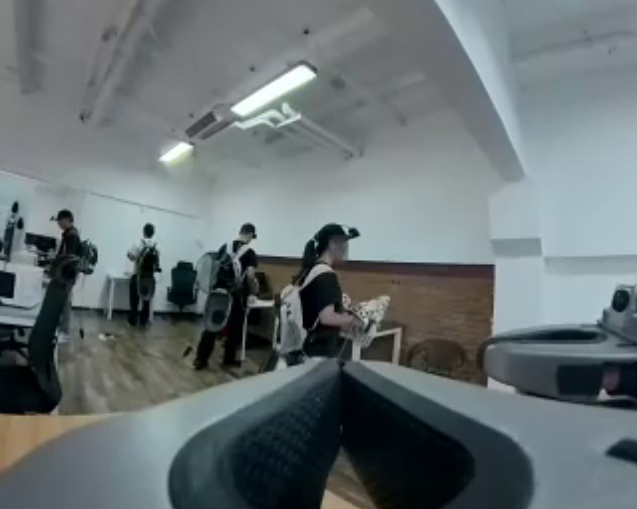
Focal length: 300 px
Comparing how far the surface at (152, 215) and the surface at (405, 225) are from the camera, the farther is the surface at (152, 215).
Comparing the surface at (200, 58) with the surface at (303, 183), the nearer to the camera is the surface at (200, 58).
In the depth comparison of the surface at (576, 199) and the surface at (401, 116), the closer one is the surface at (576, 199).
